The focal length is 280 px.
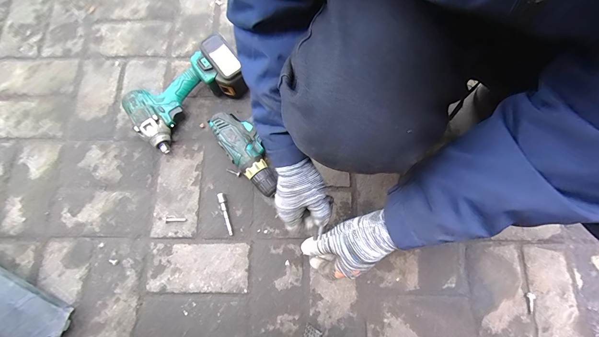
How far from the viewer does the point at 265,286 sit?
51.8cm

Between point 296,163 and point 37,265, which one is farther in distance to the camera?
point 37,265

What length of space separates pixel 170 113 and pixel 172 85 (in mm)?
61

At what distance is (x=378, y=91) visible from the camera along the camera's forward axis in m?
0.214

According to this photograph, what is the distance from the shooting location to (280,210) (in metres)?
0.411

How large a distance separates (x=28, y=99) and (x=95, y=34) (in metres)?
0.208

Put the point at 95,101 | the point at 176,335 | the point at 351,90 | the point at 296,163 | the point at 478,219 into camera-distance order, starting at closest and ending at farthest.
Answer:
1. the point at 351,90
2. the point at 478,219
3. the point at 296,163
4. the point at 176,335
5. the point at 95,101

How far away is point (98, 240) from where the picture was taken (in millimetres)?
542

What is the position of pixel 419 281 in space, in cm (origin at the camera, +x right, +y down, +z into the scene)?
(22.1, 21.0, 52.1)

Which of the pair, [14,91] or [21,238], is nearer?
[21,238]

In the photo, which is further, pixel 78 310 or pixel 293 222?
pixel 78 310

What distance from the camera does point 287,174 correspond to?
0.397m

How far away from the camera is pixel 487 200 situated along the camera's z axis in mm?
251

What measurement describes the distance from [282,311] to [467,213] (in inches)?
14.66

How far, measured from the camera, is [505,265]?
1.721ft

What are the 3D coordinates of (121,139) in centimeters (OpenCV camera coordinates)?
(-38.2, -6.3, 60.4)

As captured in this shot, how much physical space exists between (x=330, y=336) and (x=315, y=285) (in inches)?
3.48

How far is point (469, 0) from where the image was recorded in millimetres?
169

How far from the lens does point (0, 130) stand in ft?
1.972

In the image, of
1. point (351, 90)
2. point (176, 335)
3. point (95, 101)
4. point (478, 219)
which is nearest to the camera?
point (351, 90)

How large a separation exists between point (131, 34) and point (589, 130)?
825 mm

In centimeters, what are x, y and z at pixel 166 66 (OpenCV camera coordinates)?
(-30.3, -23.2, 64.1)

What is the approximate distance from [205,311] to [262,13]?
19.30 inches
